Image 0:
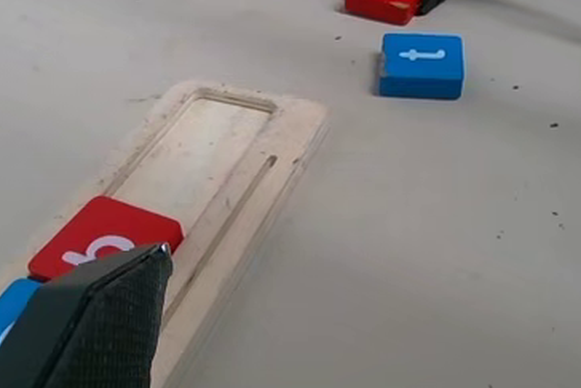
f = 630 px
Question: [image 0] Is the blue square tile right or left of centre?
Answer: right

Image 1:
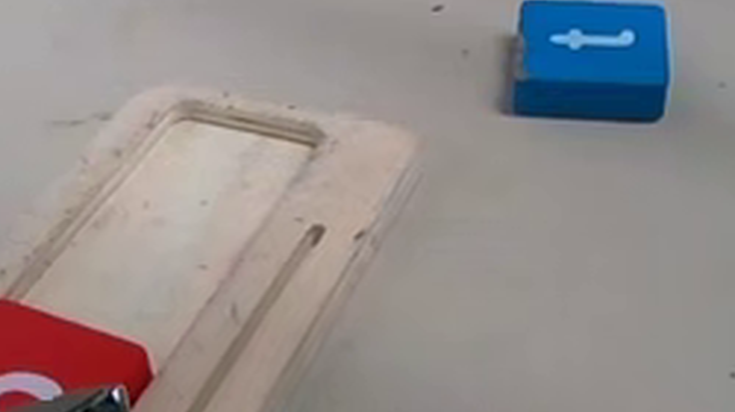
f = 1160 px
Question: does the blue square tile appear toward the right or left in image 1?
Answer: right

